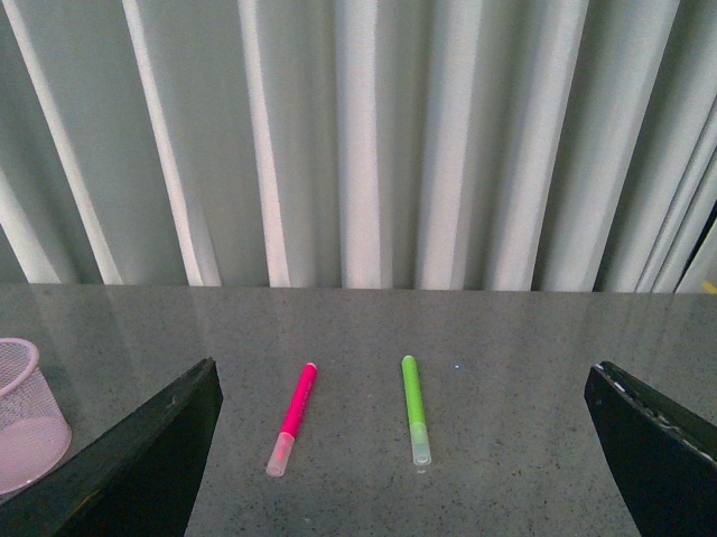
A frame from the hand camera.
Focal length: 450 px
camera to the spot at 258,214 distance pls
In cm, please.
64.5 centimeters
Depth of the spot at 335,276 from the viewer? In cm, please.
70.5 centimeters
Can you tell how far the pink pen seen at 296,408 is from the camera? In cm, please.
43.8 centimeters
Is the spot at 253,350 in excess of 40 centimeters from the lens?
Yes
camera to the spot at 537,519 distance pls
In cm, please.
34.6 centimeters
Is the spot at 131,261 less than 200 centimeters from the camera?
Yes
